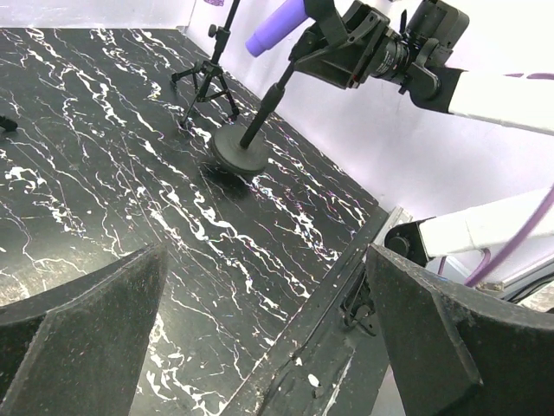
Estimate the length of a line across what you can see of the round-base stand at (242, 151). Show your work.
True size ~ 10.6 cm
Edge pixels: (212, 137), (267, 163)
Size in pixels = sqrt((267 - 212)**2 + (163 - 137)**2) = 61 px
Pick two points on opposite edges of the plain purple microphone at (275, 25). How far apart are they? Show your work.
True size ~ 3.1 cm
Edge pixels: (269, 17), (284, 36)
Size in pixels = sqrt((284 - 269)**2 + (36 - 17)**2) = 24 px
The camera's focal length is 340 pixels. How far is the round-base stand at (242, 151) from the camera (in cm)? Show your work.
Distance = focal length * true size / size in pixels = 340 * 10.6 / 61 = 59.1 cm
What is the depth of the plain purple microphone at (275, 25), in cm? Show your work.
Distance = focal length * true size / size in pixels = 340 * 3.1 / 24 = 43.9 cm
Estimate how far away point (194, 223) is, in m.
0.51
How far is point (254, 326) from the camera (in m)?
0.44
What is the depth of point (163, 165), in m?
0.56
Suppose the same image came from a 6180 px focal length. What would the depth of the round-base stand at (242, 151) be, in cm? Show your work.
Distance = focal length * true size / size in pixels = 6180 * 10.6 / 61 = 1073.9 cm
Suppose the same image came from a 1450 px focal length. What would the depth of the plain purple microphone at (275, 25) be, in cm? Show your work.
Distance = focal length * true size / size in pixels = 1450 * 3.1 / 24 = 187.3 cm
